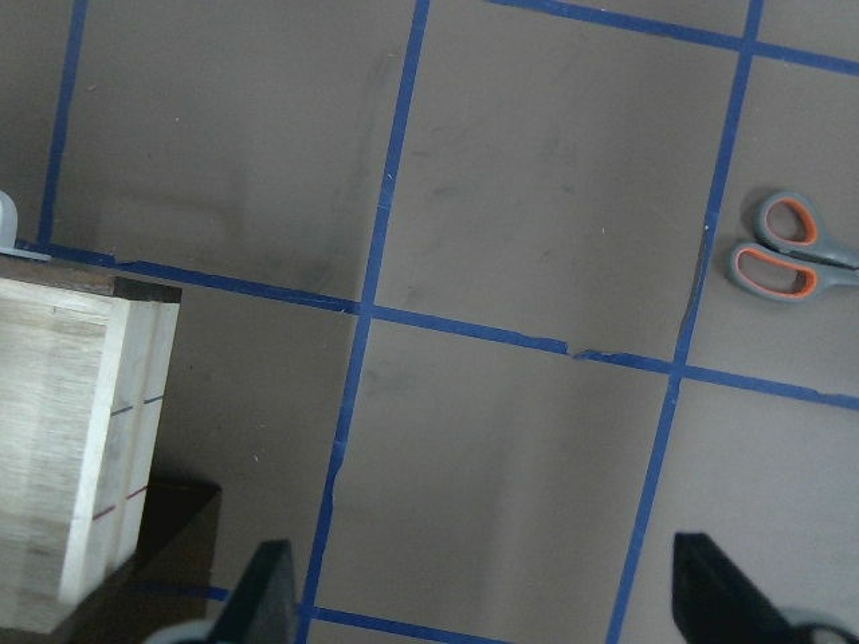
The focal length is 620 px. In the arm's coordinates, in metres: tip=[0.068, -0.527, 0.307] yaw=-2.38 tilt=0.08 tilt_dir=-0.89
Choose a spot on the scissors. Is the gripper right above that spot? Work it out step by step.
Scissors: pixel (822, 262)
Going straight down, the gripper lands at: (449, 393)
Gap right in the picture: about 0.273 m
Gap up in the picture: about 0.089 m
Picture right, in the arm's axes = (cos(yaw), sin(yaw)) = (cos(-2.38), sin(-2.38)) = (-0.724, -0.690)
Picture up, in the arm's axes = (-sin(yaw), cos(yaw)) = (0.690, -0.724)
Move = gap right * picture right + gap up * picture up = 0.273 * (-0.724, -0.690) + 0.089 * (0.690, -0.724) = (-0.136, -0.253) m
New position = tip + move = (0.068, -0.527) + (-0.136, -0.253) = (-0.068, -0.780) m
Distance to move = sqrt((-0.136)^2 + (-0.253)^2) = 0.287 m
Lined up (within 0.02 m)? 0.287 >= 0.02, so no
